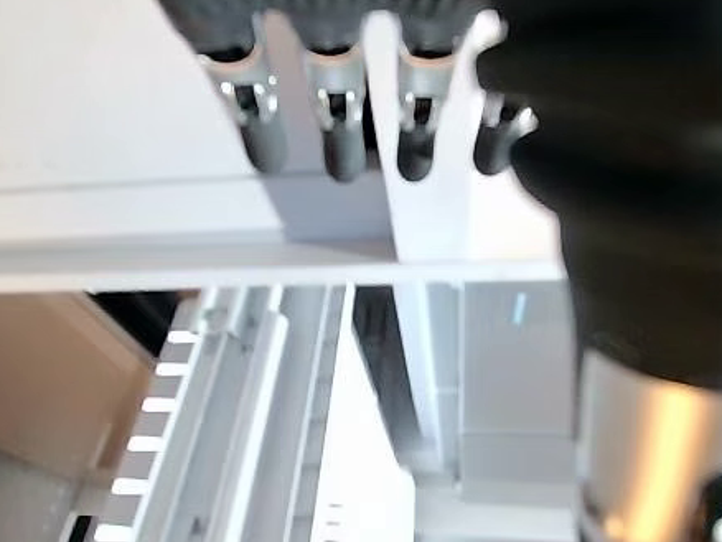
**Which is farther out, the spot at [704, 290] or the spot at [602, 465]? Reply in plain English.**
I'd go with the spot at [602, 465].

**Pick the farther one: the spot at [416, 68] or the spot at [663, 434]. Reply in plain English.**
My answer is the spot at [416, 68].

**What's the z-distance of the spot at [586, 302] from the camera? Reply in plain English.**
I'd say 71 millimetres.

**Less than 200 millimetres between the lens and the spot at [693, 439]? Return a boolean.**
True

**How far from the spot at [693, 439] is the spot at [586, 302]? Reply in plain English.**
Approximately 26 millimetres.

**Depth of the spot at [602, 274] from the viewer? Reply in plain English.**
Close to 65 millimetres.

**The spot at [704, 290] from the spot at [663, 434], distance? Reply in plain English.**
Best guess: 28 millimetres.

